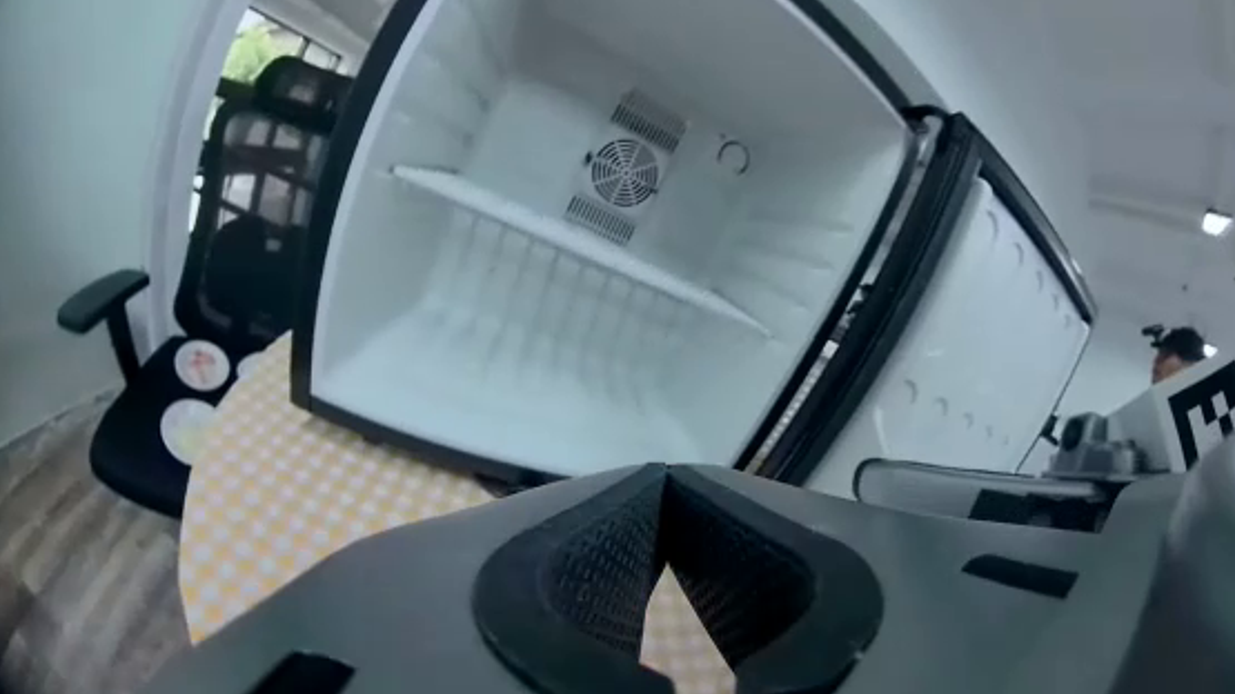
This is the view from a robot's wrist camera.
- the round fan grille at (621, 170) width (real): 8.0 cm
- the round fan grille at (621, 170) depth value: 38.4 cm
